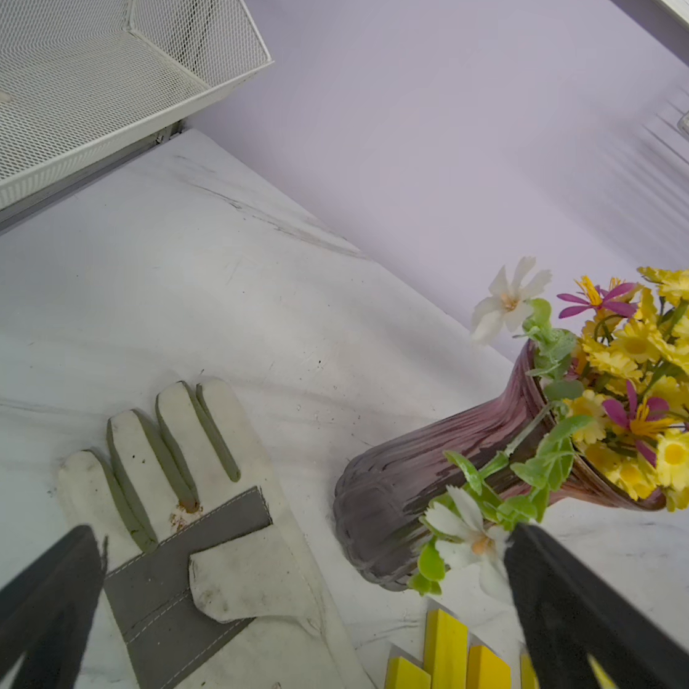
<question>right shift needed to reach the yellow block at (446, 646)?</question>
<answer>yes</answer>
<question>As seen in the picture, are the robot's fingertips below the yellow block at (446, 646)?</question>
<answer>no</answer>
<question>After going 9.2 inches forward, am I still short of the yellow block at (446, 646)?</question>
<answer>no</answer>
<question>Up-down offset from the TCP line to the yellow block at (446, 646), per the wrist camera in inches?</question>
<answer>10.9 inches down</answer>
